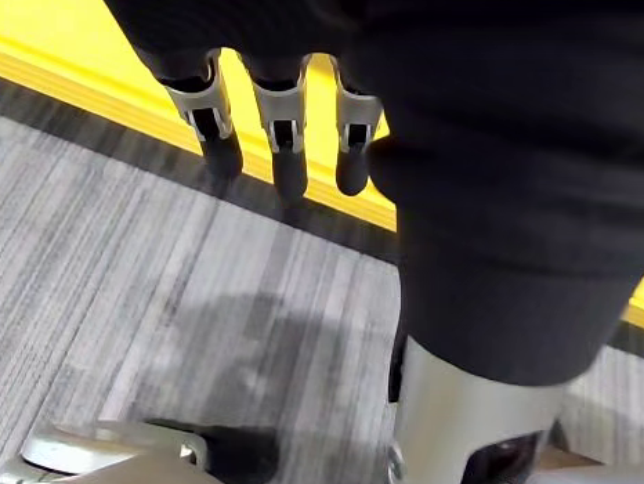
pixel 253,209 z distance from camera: 65.3 cm.
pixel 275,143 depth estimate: 16.9 cm.
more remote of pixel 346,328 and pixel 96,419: Pixel 346,328.
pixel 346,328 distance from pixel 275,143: 48.2 cm.
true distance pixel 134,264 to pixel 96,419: 19.2 cm.
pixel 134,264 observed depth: 59.1 cm.
